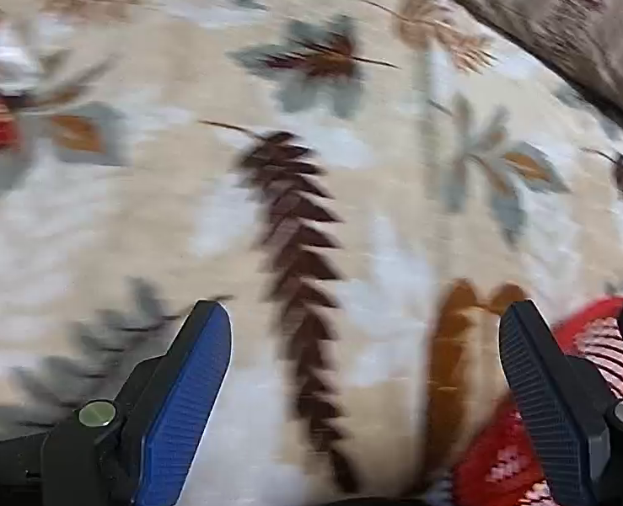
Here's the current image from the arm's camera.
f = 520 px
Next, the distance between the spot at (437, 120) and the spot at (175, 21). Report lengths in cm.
distance from the spot at (437, 120) to the spot at (175, 21) is roughly 23.4 centimetres
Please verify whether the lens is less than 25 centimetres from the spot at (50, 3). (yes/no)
No.
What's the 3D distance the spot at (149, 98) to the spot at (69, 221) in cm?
Taking depth into account, the spot at (149, 98) and the spot at (69, 221) are 11.6 centimetres apart.
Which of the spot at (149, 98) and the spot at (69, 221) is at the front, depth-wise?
Of the spot at (149, 98) and the spot at (69, 221), the lower depth value goes to the spot at (69, 221).
